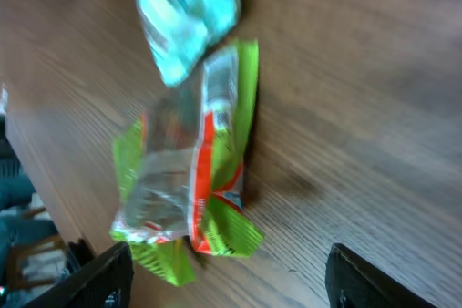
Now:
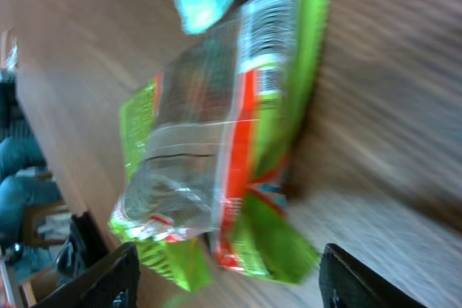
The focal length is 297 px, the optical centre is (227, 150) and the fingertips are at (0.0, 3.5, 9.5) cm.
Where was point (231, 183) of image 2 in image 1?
[198, 189]
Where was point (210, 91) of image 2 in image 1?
[182, 128]
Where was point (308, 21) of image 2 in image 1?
[246, 77]
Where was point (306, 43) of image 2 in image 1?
[247, 91]
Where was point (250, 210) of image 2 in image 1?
[215, 209]
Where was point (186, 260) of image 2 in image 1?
[173, 258]
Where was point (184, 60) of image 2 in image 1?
[163, 106]
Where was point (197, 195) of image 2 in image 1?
[176, 199]
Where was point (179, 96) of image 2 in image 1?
[160, 132]
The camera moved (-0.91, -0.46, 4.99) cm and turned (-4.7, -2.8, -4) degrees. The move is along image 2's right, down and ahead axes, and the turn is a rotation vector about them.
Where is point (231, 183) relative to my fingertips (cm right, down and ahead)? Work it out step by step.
Same point in image 1: (198, 189)
Lens distortion: small
Corrected for the turn = (198, 189) rotated by (4.7, 2.8, 4) degrees = (211, 163)
Shift in x = 211 − 231 = -20 px
Pixels from centre = 211 − 227 = -16 px
Depth = (focal length × move right − pixels from centre × move ahead) / shift = (297 × (-0.91) − (-16) × 4.99) / (-20) = (-270.27 − (-79.84)) / (-20) = -190.43 / (-20) = 9.5 cm
Right of the camera = (x − centre x) × depth / focal length = (231 − 227) × 9.5 / 297 = 0.1 cm
Down from the camera = (y − centre y) × depth / focal length = (183 − 150) × 9.5 / 297 = 1.1 cm
Offset = (right, down, depth) − fingertips = (0.1, 1.1, 9.5) − (0.0, 3.5, 9.5) = (0.1, -2.4, 0.0) cm
Would the fingertips close on that exact spot? no
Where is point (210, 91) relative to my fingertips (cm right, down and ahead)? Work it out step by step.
Same point in image 1: (182, 128)
Lens distortion: small
Corrected for the turn = (182, 128) rotated by (4.7, 2.8, 4) degrees = (199, 101)
Shift in x = 199 − 210 = -11 px
Pixels from centre = 199 − 227 = -28 px
Depth = (focal length × move right − pixels from centre × move ahead) / shift = (297 × (-0.91) − (-28) × 4.99) / (-11) = (-270.27 − (-139.72)) / (-11) = -130.55 / (-11) = 11.9 cm
Right of the camera = (x − centre x) × depth / focal length = (210 − 227) × 11.9 / 297 = -0.7 cm
Down from the camera = (y − centre y) × depth / focal length = (91 − 150) × 11.9 / 297 = -2.4 cm
Offset = (right, down, depth) − fingertips = (-0.7, -2.4, 11.9) − (0.0, 3.5, 9.5) = (-0.7, -5.9, 2.4) cm
Would the fingertips close on that exact spot? no
